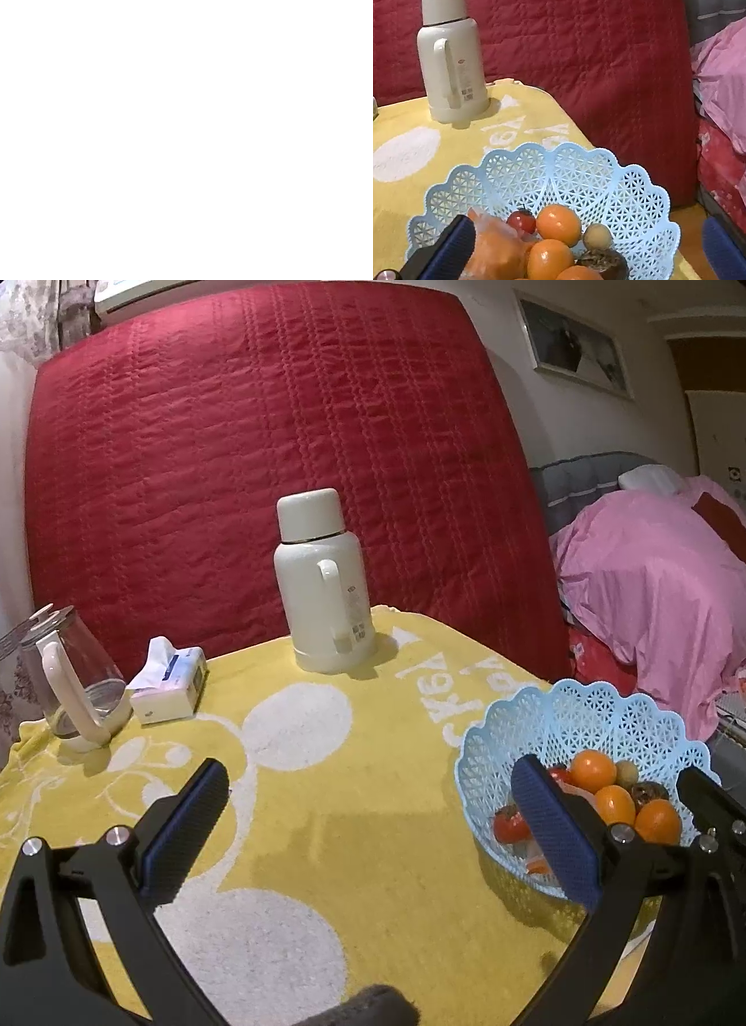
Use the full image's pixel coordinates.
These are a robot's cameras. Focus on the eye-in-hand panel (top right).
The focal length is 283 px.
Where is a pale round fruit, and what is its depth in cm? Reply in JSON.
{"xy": [598, 236], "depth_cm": 23.5}
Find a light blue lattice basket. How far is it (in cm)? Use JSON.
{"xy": [542, 177], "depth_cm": 30.2}
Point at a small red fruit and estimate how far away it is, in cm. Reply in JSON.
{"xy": [521, 222], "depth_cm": 23.8}
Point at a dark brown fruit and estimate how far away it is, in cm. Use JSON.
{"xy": [605, 261], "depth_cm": 20.4}
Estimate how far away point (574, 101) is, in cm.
106.8
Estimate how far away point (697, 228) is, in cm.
117.7
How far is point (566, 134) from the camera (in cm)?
45.4
